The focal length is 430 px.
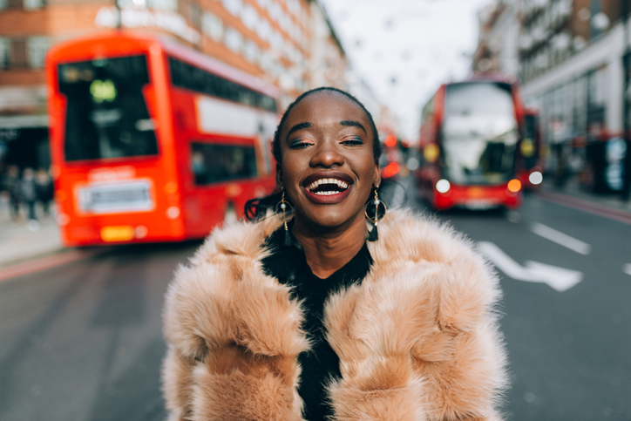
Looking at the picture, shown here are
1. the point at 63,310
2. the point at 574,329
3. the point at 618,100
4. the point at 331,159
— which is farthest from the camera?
the point at 618,100

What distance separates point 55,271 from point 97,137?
2.36m

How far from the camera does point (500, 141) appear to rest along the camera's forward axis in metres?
11.9

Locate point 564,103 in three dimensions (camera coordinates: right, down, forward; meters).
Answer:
(17.77, -7.66, 30.69)

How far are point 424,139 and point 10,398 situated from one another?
554 inches

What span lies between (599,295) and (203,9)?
87.4ft

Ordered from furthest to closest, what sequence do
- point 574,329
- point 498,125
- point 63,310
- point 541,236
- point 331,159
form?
point 498,125
point 541,236
point 63,310
point 574,329
point 331,159

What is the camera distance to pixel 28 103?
73.0 ft

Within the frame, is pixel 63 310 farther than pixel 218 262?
Yes

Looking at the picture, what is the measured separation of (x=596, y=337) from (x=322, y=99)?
12.8ft

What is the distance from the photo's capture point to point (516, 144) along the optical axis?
39.2 ft

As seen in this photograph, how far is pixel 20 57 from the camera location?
22344 millimetres

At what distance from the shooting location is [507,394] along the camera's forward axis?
2.97 m

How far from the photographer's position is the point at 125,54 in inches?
286

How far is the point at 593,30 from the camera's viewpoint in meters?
25.4

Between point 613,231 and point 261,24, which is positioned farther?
point 261,24

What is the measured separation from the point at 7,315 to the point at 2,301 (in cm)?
75

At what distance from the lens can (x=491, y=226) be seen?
35.3 feet

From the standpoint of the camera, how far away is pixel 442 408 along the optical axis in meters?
1.23

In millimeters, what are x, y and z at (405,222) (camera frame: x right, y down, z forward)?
(321, 43, 1528)

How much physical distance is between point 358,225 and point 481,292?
19.2 inches

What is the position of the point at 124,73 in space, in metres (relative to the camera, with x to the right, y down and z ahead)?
(-3.23, -2.31, 7.26)

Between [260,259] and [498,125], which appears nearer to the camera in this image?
[260,259]
